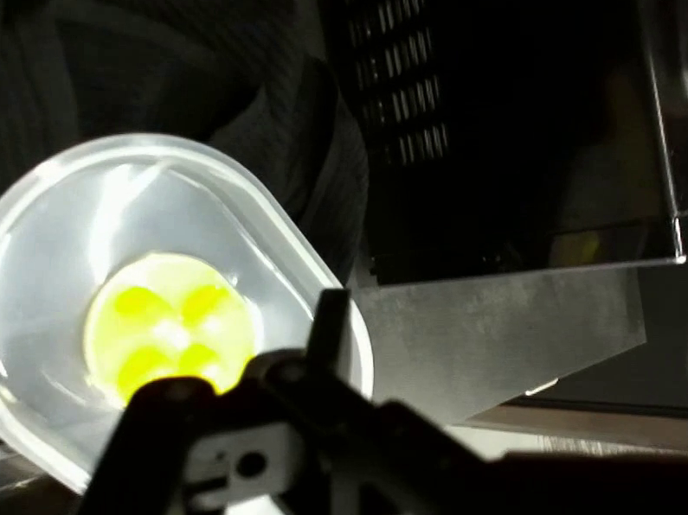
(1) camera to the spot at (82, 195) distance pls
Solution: 358 mm
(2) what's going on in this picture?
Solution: a dark gripper is in front of a clear container holding what look like raw egg yolks, with dark fabric and a glossy black box-like object nearby.
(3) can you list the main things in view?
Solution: clear container, egg yolks, dark cloth, black appliance, gripper
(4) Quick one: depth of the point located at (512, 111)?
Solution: 488 mm
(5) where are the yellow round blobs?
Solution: they're in the bottom of the see-through container.
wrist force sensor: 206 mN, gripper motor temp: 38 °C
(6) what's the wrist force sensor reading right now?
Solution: 206 mN
